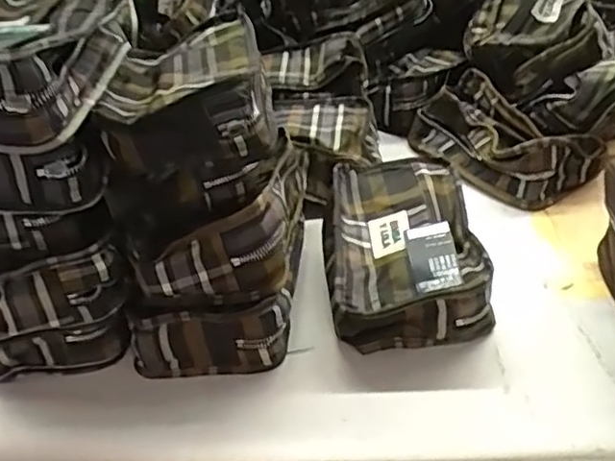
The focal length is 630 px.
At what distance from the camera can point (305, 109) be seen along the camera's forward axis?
68.2cm

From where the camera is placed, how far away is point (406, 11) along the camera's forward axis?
2.447 ft

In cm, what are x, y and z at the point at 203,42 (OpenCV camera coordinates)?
(-9.0, -16.2, 54.6)

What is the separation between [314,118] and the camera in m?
0.670

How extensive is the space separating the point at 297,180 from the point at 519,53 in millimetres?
311

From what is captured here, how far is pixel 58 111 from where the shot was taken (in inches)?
15.22

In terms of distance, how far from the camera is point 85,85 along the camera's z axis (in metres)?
0.423

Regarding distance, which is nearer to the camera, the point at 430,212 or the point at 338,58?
the point at 430,212

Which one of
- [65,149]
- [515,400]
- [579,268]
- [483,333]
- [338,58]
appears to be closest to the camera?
[65,149]

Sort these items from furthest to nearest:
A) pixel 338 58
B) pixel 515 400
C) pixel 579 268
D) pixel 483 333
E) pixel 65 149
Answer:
pixel 338 58, pixel 579 268, pixel 483 333, pixel 515 400, pixel 65 149

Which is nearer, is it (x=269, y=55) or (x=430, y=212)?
(x=430, y=212)

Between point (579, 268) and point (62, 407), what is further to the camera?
point (579, 268)

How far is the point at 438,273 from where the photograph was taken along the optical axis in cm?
48.8

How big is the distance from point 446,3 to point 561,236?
0.363 m

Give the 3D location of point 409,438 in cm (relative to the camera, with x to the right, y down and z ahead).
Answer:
(6.9, 14.1, 42.8)

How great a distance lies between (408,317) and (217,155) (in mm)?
183

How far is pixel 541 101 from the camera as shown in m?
0.657

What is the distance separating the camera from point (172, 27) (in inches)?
25.53

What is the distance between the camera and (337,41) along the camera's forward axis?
0.699 metres

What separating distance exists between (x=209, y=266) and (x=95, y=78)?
154mm

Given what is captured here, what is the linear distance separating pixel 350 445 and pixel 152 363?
163 millimetres

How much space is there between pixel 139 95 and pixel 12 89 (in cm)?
13.2

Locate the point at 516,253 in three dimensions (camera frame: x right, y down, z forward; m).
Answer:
(0.190, 0.020, 0.571)
